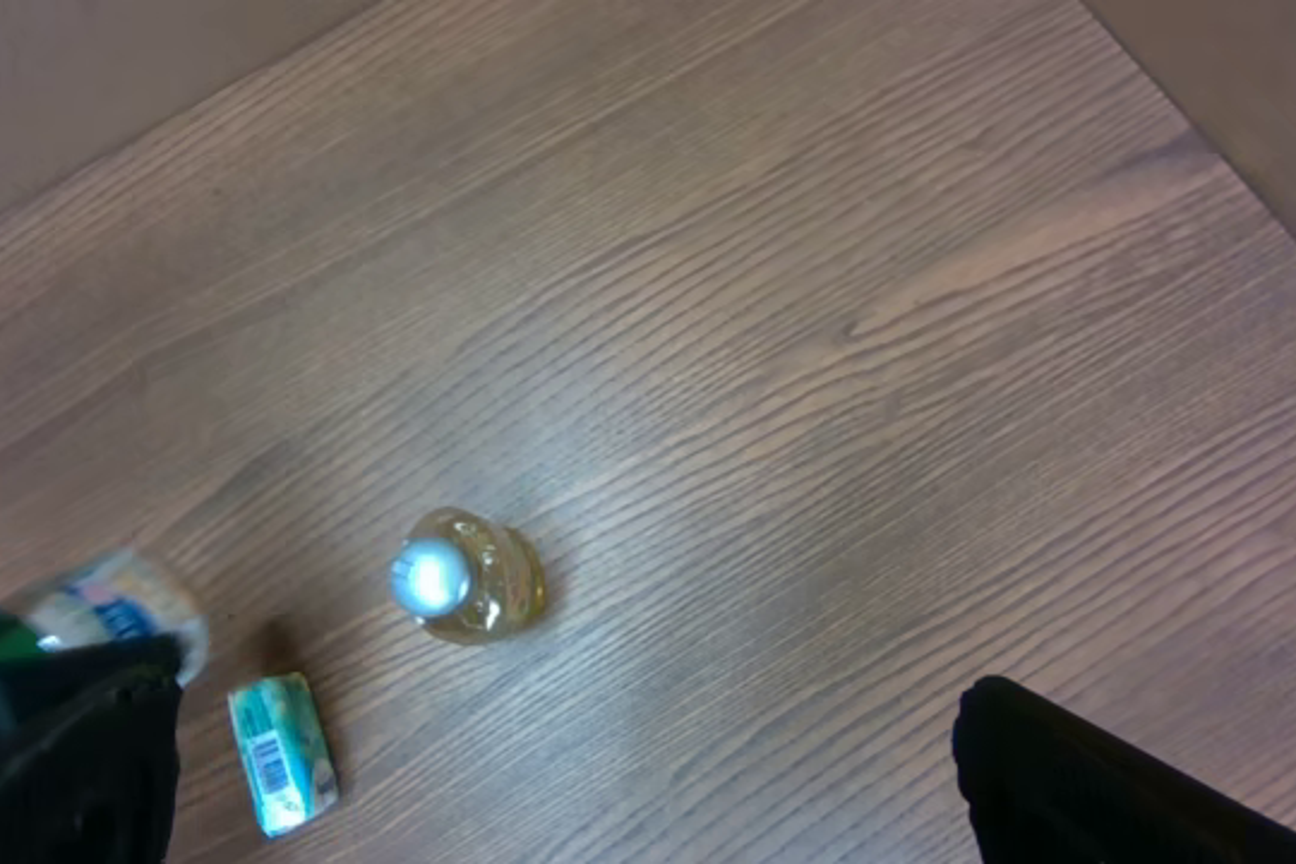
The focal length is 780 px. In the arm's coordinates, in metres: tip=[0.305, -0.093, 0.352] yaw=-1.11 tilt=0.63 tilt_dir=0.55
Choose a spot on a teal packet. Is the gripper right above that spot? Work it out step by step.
Teal packet: at (282, 742)
Going straight down, the gripper lands at: (628, 614)
Error right in the picture ~ -0.179 m
Error up in the picture ~ -0.065 m
Picture right, in the arm's axes = (cos(yaw), sin(yaw)) = (cos(-1.11), sin(-1.11)) = (0.445, -0.896)
Picture up, in the arm's axes = (-sin(yaw), cos(yaw)) = (0.896, 0.445)
Move = error right * picture right + error up * picture up = -0.179 * (0.445, -0.896) + (-0.065) * (0.896, 0.445) = (-0.138, 0.131) m
Target = tip + move = (0.305, -0.093) + (-0.138, 0.131) = (0.167, 0.038) m
Length of the move = sqrt((-0.138)**2 + 0.131**2) = 0.190 m
Lined up (within 0.02 m)? 0.190 >= 0.02, so no
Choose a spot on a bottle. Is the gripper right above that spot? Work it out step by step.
Bottle: at (466, 577)
Going straight down, the gripper lands at: (628, 614)
Error right in the picture ~ -0.075 m
Error up in the picture ~ 0.019 m
Picture right, in the arm's axes = (cos(yaw), sin(yaw)) = (cos(-1.11), sin(-1.11)) = (0.445, -0.896)
Picture up, in the arm's axes = (-sin(yaw), cos(yaw)) = (0.896, 0.445)
Move = error right * picture right + error up * picture up = -0.075 * (0.445, -0.896) + 0.019 * (0.896, 0.445) = (-0.016, 0.076) m
Target = tip + move = (0.305, -0.093) + (-0.016, 0.076) = (0.289, -0.017) m
Length of the move = sqrt((-0.016)**2 + 0.076**2) = 0.078 m
Lined up (within 0.02 m)? 0.078 >= 0.02, so no
